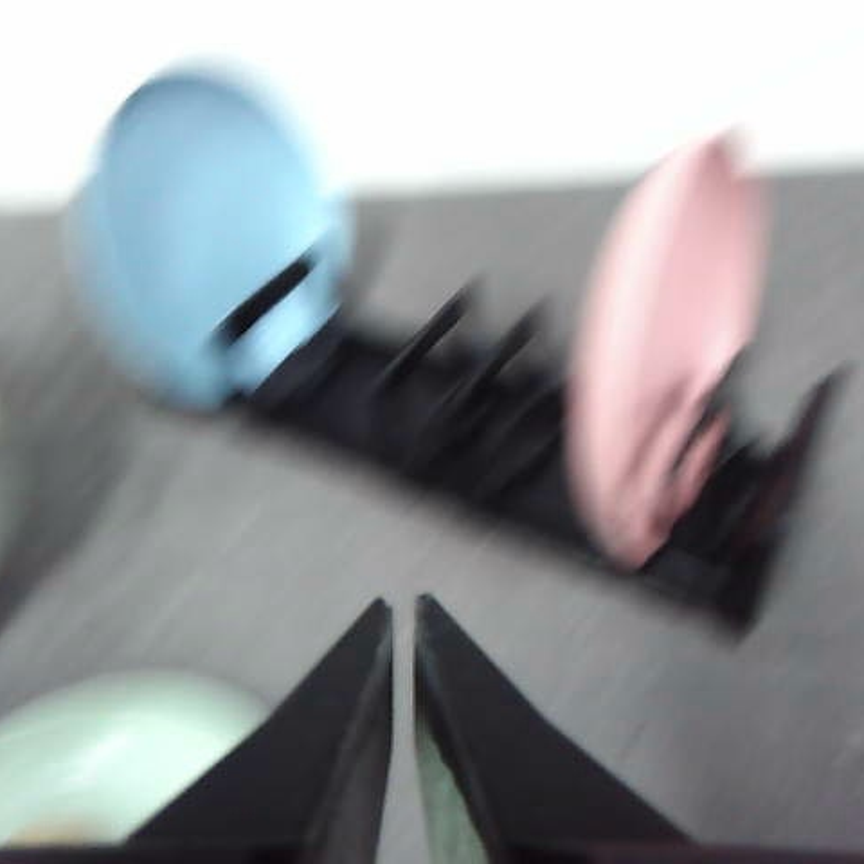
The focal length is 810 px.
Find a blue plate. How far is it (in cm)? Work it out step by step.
Position in the image: (207, 234)
Opposite edges: (105, 133), (298, 346)
Apparent size = sqrt((298 - 105)^2 + (346 - 133)^2) = 287 px
True size: about 18.0 cm
Depth = focal length * true size / apparent size = 810 * 18.0 / 287 = 50.8 cm
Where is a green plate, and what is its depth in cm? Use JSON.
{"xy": [80, 764], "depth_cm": 36.0}
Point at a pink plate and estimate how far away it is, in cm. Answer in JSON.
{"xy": [665, 342], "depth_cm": 44.7}
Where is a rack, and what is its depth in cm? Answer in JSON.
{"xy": [530, 459], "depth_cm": 48.2}
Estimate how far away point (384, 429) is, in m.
0.52
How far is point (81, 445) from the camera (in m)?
0.54
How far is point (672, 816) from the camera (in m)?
0.34
